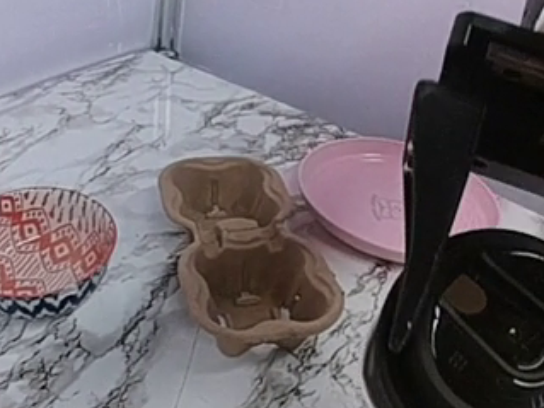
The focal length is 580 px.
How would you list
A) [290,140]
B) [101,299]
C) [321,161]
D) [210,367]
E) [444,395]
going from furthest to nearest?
1. [290,140]
2. [321,161]
3. [101,299]
4. [210,367]
5. [444,395]

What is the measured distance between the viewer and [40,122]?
61.2 cm

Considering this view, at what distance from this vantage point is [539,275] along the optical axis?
0.571ft

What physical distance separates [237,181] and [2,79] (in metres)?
0.386

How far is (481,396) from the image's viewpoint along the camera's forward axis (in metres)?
0.154

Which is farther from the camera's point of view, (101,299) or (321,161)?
(321,161)

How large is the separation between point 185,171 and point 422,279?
356mm

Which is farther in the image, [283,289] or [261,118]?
[261,118]

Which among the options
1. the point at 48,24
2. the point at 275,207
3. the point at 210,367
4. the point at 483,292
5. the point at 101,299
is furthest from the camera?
the point at 48,24

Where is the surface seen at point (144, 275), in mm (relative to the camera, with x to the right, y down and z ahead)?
(-99, 55, 436)

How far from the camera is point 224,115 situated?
679 mm

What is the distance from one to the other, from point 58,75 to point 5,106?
0.369ft

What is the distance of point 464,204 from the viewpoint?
22.06 inches

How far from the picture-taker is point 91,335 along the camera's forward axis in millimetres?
379

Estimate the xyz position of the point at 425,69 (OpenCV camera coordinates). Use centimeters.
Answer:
(18.8, -16.6, 67.9)

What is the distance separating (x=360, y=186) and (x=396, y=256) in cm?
11.6

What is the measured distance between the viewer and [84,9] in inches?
29.13

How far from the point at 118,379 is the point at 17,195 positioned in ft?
0.526

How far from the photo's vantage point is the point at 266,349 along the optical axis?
15.43 inches

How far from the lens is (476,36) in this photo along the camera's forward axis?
0.524 ft

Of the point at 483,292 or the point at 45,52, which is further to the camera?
the point at 45,52

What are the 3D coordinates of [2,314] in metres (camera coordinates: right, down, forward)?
(-0.194, 0.079, 0.379)

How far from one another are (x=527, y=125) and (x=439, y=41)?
54.0 cm
